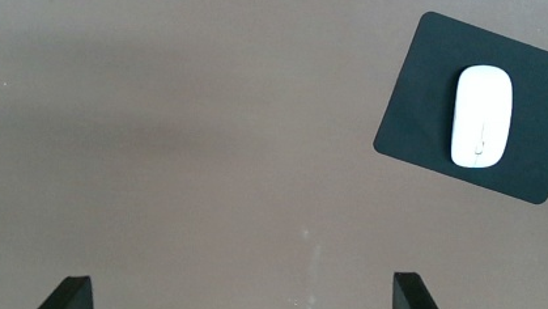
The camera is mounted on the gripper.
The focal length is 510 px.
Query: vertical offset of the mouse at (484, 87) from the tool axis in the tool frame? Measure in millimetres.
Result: up by 36 millimetres
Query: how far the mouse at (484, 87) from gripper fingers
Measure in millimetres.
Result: 427 millimetres
